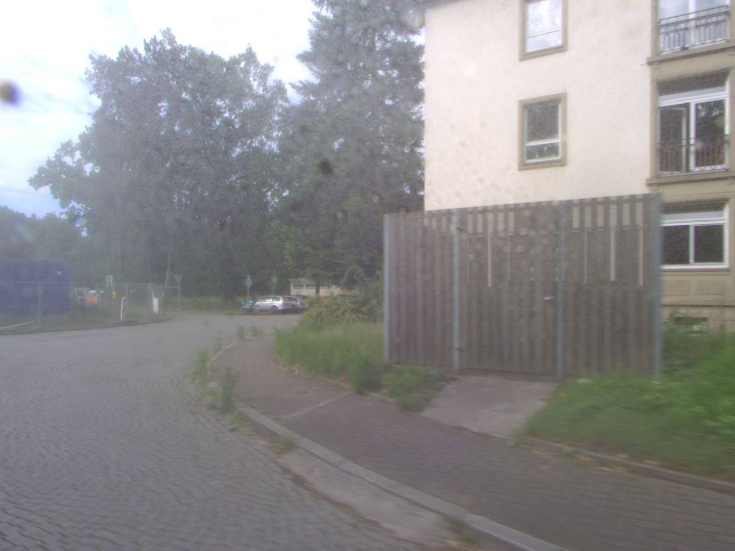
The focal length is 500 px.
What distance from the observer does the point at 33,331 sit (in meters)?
20.0

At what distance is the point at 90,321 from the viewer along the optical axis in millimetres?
24896

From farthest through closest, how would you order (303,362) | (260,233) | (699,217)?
(260,233)
(699,217)
(303,362)

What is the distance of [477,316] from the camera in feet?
24.8

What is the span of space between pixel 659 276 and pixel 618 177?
9967 mm

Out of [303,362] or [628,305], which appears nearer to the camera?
[628,305]

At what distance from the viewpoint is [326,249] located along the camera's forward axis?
65.3 feet

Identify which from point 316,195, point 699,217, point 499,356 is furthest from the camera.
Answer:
point 316,195

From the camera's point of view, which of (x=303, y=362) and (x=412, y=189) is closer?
(x=303, y=362)

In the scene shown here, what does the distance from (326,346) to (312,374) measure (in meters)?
1.52

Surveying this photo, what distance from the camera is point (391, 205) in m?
23.8

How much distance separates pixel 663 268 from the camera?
6276 mm

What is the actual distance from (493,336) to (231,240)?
144 feet

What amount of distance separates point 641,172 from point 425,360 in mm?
10989

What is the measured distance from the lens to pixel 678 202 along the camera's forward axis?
1435 cm

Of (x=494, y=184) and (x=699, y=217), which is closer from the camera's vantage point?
(x=699, y=217)

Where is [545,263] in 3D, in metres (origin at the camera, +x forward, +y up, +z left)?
(7.09, 0.16, -2.57)

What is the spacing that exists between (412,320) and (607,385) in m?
3.17

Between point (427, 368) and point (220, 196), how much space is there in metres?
35.6

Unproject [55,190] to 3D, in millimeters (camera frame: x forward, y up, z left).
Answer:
(63575, 10164, 38961)

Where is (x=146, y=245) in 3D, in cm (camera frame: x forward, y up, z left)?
(4115, 232, 1801)

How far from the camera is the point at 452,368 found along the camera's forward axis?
7.75 meters

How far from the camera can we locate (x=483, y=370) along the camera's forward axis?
24.6 ft
